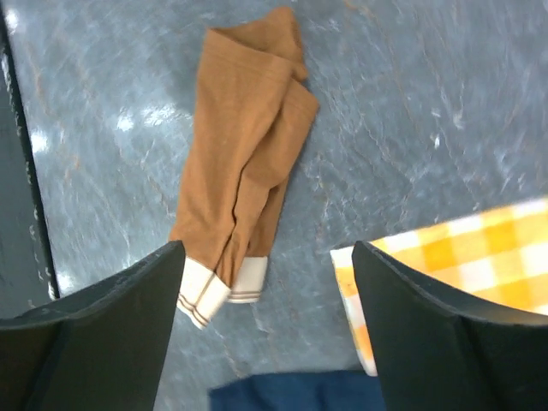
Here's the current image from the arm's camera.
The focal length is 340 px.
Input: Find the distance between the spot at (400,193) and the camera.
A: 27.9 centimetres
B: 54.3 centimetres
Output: A
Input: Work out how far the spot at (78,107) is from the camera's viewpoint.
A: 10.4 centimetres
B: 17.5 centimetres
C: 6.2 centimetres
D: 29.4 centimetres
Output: D
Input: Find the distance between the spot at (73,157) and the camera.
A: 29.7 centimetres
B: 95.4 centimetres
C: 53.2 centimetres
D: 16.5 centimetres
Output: A
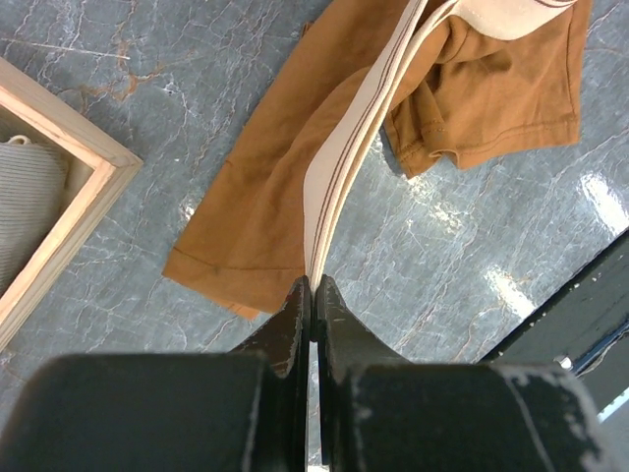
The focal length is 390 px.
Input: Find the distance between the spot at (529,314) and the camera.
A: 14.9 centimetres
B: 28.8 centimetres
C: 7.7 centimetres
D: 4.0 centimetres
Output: B
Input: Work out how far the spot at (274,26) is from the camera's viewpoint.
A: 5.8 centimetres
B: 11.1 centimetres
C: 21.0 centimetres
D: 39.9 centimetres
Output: C
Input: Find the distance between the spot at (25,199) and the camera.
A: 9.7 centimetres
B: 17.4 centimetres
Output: B
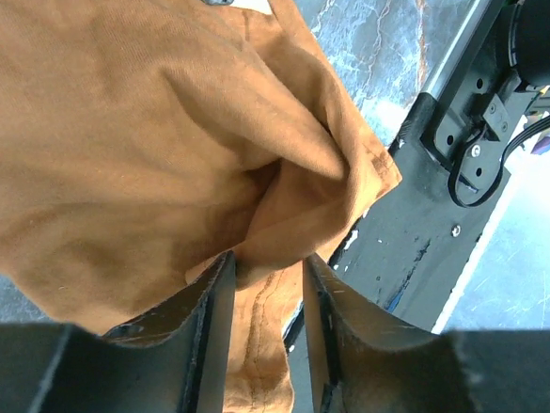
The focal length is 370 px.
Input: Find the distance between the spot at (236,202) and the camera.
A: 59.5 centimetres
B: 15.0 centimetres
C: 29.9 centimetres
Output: B
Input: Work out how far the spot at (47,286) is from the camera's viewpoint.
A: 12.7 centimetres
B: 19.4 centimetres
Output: A
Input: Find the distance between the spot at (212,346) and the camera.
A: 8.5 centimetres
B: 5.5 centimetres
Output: A
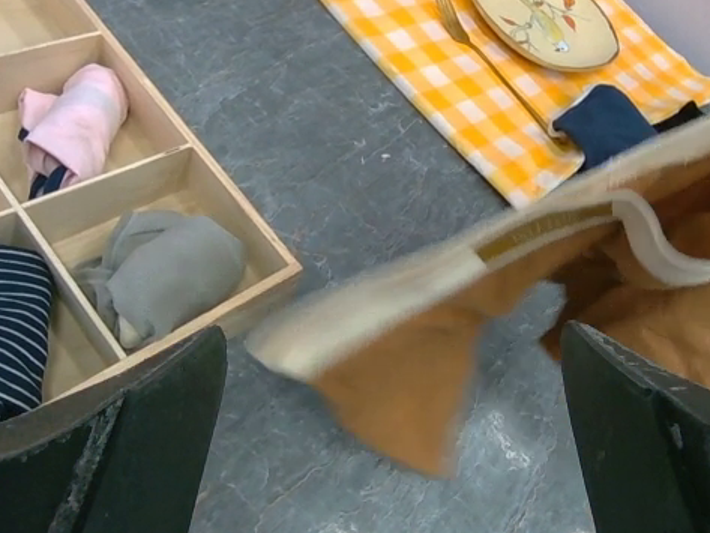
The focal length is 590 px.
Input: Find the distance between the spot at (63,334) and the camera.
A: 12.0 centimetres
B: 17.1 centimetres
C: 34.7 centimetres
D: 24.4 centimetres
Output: C
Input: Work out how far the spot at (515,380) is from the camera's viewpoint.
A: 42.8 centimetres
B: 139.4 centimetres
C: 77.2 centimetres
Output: A
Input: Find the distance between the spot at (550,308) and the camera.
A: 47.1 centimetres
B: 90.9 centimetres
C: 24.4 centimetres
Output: A
